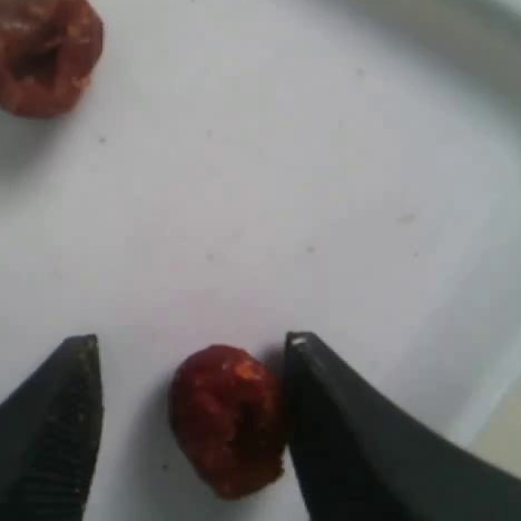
(1) what is distance between the date seen at (x=228, y=419) and the tray seen at (x=276, y=154)
Answer in inches. No need to be exact. Number only.
Solution: 2
(2) How far should the jaws open to grab the date? Answer in inches. No need to be exact. Number only.
Solution: 1
